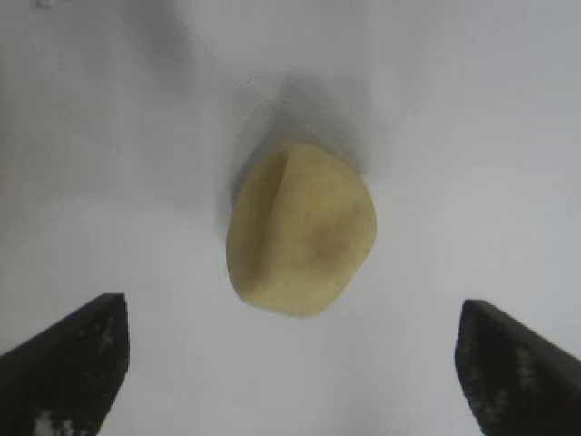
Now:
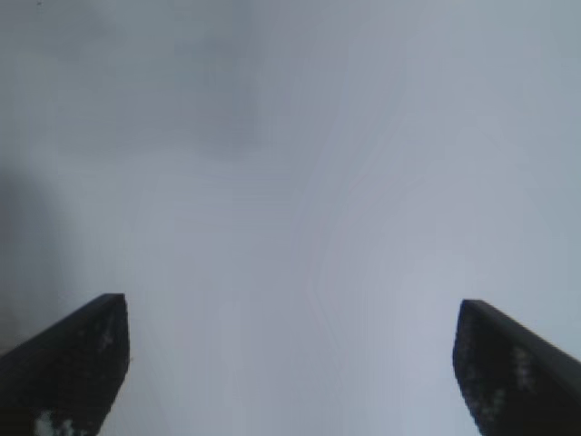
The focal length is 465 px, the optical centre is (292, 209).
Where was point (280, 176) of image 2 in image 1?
out of view
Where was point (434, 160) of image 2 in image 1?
out of view
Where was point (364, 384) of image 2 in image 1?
[410, 81]
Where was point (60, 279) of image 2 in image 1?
out of view
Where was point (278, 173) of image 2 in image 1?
out of view
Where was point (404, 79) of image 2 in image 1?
out of view
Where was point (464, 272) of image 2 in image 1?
out of view
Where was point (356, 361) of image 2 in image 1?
[399, 38]
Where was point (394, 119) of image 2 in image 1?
out of view
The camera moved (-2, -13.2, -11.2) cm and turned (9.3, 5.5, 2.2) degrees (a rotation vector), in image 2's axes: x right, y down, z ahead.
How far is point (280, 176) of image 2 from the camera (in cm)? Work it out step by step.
In image 1: out of view, so can't triangulate
Estimated depth ≈ 28.0 cm
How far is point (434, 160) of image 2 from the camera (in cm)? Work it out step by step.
In image 1: out of view, so can't triangulate
Estimated depth ≈ 28.2 cm
